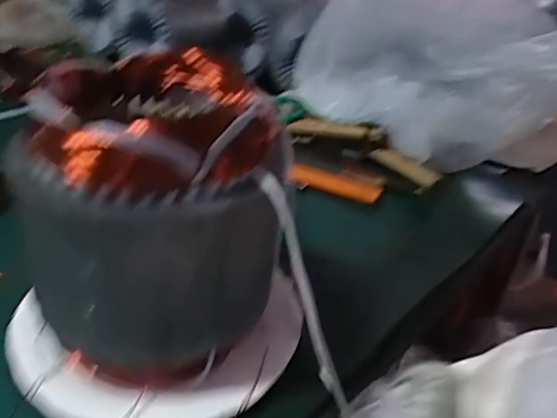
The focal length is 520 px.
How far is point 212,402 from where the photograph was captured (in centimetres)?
31.0

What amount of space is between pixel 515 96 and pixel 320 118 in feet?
0.712

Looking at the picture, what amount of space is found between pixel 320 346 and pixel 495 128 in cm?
38.2

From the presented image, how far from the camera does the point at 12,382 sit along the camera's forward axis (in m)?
0.315

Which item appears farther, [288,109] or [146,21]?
[146,21]

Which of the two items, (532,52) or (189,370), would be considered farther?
(532,52)

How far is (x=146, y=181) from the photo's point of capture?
0.251 metres

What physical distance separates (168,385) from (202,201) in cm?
12.4

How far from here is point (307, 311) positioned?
30.9cm

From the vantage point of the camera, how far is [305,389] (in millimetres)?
330

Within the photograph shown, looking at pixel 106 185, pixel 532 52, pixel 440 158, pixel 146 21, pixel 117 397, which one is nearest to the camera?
pixel 106 185

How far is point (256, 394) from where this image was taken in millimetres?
315

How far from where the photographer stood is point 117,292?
0.286m

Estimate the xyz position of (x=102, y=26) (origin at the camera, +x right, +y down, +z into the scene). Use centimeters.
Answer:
(-30.3, -31.4, 89.1)

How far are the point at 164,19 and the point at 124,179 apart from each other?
0.574m

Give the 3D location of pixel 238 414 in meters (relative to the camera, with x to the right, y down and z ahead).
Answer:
(-0.024, 0.122, 0.308)

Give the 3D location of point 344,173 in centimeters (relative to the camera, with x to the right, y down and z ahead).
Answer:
(7.6, -4.1, 59.6)

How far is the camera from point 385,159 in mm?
610

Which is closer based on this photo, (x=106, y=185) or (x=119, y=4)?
(x=106, y=185)

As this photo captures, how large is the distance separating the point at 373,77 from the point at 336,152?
0.177 meters

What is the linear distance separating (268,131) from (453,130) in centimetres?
33.3

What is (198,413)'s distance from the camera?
0.993 feet

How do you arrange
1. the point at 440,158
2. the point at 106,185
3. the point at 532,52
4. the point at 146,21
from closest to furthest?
1. the point at 106,185
2. the point at 532,52
3. the point at 440,158
4. the point at 146,21
